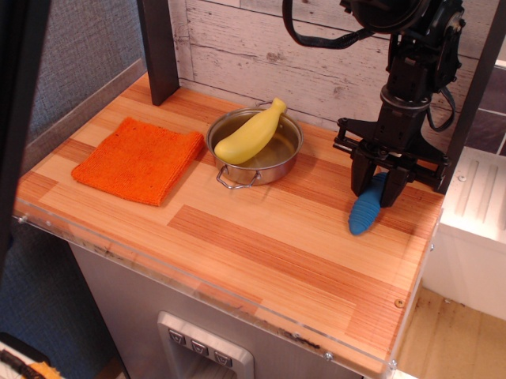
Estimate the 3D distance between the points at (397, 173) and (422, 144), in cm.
3.3
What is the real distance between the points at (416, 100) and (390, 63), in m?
0.037
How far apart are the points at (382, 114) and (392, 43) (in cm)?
5.9
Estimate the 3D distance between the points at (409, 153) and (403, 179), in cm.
2.5
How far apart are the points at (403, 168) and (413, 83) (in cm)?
8.0
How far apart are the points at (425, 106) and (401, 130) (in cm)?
2.9
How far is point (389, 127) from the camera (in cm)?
40.4
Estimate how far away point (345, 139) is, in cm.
44.9
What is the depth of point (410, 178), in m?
0.427
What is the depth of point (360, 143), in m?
0.436
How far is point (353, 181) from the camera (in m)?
0.455
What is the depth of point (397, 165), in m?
0.428
